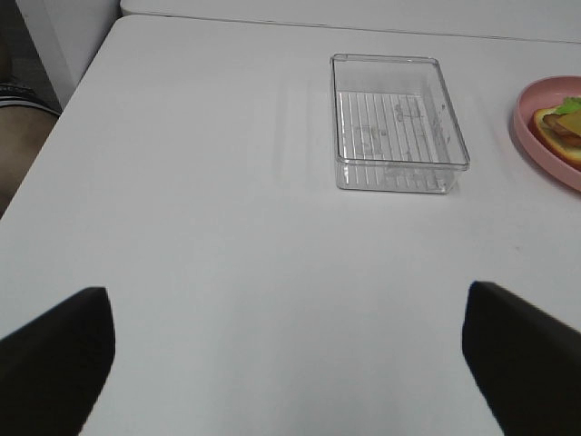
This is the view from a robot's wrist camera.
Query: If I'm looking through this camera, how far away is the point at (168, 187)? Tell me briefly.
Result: Somewhere near 46.8 centimeters.
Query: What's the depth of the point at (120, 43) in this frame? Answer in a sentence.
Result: I'd say 63.6 centimeters.
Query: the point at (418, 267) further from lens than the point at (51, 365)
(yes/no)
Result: Yes.
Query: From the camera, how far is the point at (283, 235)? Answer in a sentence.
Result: I'd say 43.6 centimeters.
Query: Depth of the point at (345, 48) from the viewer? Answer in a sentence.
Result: The camera is 65.8 centimeters from the point at (345, 48).
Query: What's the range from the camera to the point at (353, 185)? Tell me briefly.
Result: About 47.8 centimeters.
